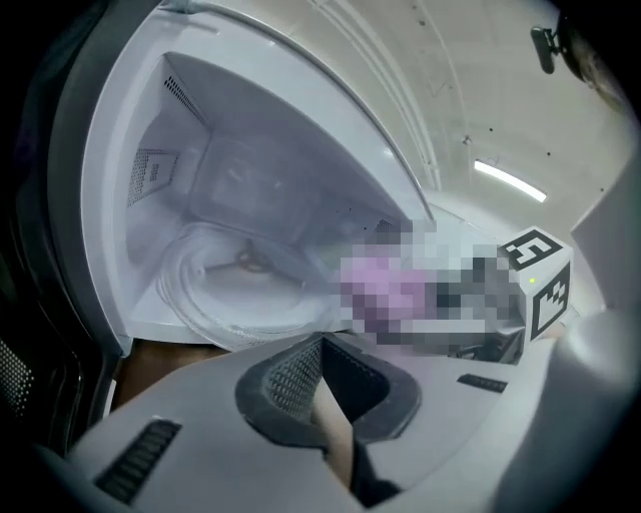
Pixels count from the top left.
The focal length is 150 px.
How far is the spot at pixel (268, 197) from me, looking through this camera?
32.3cm
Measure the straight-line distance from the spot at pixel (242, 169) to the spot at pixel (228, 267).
20.4cm
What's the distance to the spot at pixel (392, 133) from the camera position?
198.8cm
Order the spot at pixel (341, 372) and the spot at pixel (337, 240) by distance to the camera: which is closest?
The spot at pixel (341, 372)
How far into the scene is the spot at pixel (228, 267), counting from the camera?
20.3cm
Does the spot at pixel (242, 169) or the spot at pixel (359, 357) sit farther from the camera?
The spot at pixel (242, 169)
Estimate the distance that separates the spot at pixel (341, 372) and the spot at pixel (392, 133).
313.3cm
